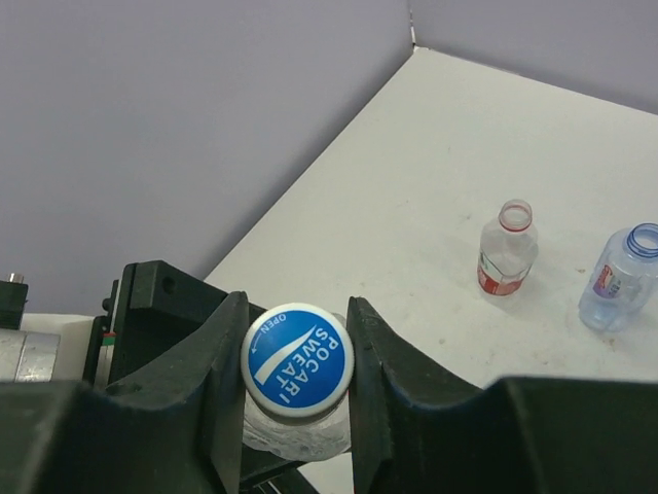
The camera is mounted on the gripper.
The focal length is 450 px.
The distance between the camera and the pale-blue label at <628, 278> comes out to 426 mm.
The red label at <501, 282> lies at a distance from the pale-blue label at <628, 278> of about 135 mm.
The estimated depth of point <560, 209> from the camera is 632 mm.
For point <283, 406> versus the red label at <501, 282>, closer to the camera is point <283, 406>.
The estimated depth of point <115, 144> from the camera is 521 mm.
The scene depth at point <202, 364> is 85 mm.
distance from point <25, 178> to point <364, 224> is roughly 455 mm
